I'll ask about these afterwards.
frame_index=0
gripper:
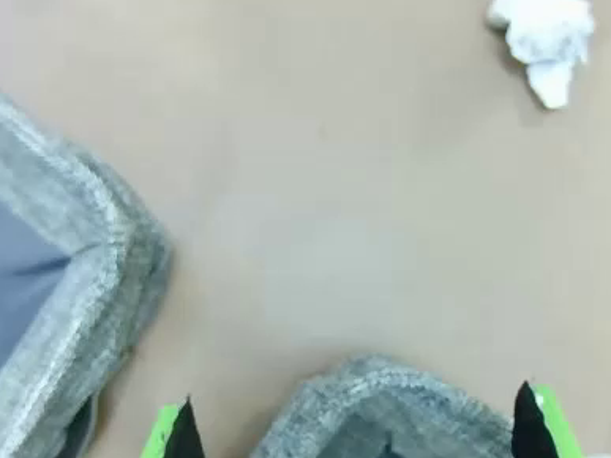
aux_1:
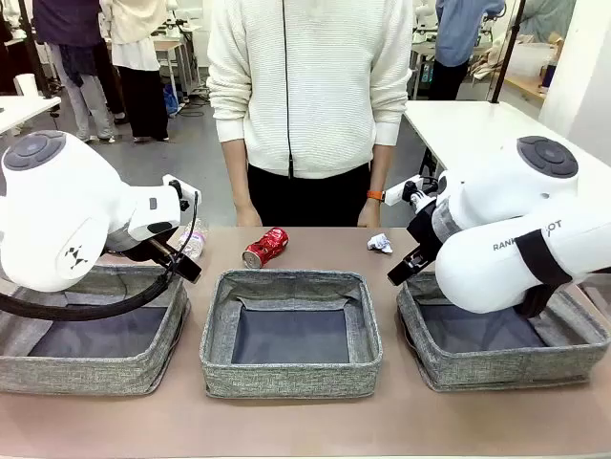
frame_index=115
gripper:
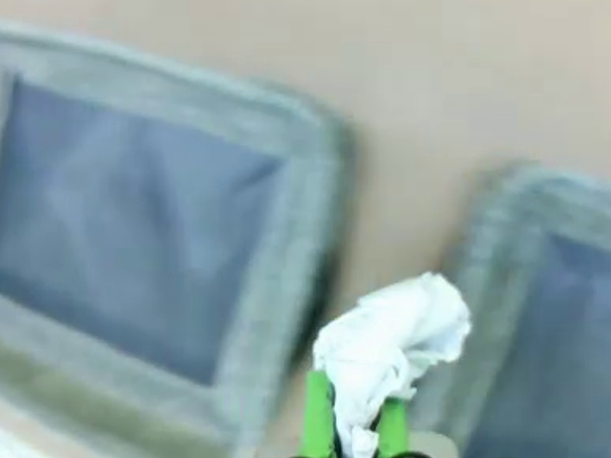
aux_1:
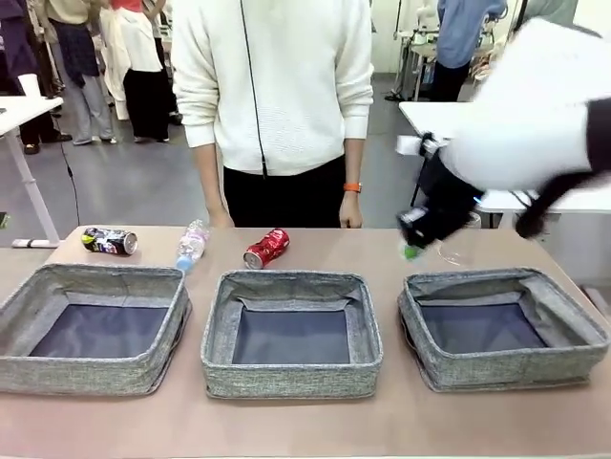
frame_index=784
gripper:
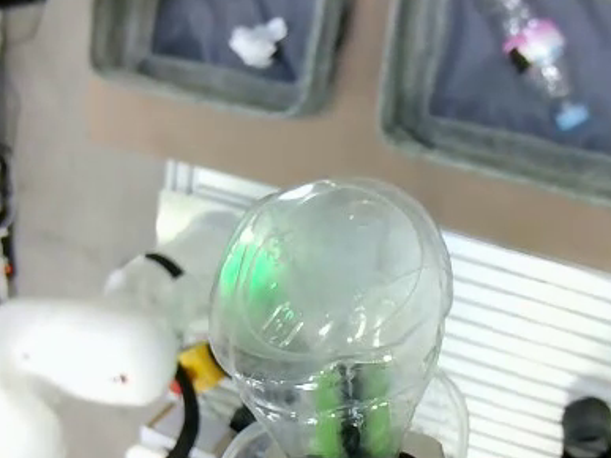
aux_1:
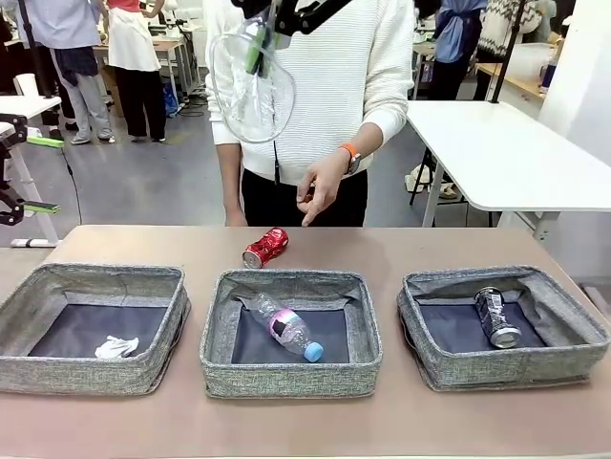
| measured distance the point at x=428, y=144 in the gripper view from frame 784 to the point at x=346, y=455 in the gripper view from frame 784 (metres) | 0.51 |
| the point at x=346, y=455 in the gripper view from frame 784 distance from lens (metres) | 0.10 |
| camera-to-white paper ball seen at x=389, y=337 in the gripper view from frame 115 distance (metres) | 0.13 |
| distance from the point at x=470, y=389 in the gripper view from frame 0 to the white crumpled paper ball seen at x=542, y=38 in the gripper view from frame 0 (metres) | 0.17 |
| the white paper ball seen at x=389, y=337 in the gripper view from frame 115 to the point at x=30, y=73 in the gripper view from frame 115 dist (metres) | 0.33 |
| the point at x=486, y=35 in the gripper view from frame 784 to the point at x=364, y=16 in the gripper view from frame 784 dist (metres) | 0.13 |
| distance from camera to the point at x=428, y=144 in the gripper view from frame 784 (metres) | 0.58 |
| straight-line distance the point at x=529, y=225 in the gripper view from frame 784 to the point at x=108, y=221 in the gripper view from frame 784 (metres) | 1.69 |
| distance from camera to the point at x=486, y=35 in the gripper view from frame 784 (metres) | 0.54 |
